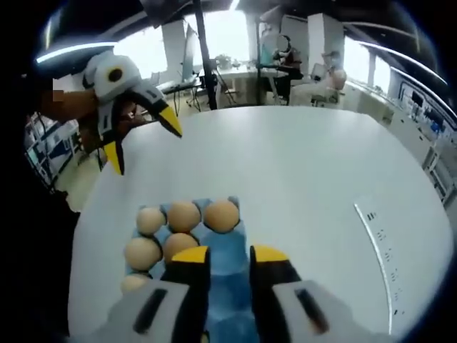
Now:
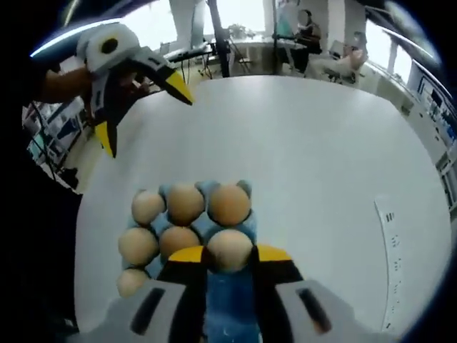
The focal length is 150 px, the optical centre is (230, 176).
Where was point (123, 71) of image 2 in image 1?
[124, 100]
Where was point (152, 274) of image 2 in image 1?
[155, 276]
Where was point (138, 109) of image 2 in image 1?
[133, 137]
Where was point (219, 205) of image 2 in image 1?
[213, 216]
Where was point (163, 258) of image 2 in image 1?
[166, 262]
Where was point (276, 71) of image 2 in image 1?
[260, 100]
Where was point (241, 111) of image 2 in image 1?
[228, 140]
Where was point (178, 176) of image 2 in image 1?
[175, 198]
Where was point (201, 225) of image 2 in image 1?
[199, 233]
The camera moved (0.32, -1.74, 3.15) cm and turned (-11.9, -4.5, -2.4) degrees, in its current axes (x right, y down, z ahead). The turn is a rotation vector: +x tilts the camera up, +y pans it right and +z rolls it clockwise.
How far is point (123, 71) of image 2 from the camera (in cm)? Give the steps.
In image 1: (124, 100)
Lens distortion: too large to triangulate
Estimated depth ≈ 13.1 cm
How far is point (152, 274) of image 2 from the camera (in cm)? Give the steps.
In image 1: (155, 276)
Lens distortion: too large to triangulate
Estimated depth ≈ 10.3 cm
